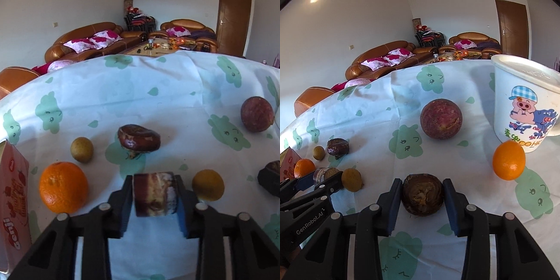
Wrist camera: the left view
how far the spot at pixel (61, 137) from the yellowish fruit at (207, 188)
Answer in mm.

About 182 millimeters apart.

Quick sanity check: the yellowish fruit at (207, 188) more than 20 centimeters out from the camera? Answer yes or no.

No

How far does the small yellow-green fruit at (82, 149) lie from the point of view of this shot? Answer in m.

The camera is 0.137 meters from the small yellow-green fruit at (82, 149).

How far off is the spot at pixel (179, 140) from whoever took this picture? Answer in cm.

The spot at pixel (179, 140) sits about 15.7 centimeters away.

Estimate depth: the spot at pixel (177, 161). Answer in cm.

13.9 centimeters or so.

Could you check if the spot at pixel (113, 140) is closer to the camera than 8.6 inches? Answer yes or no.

Yes

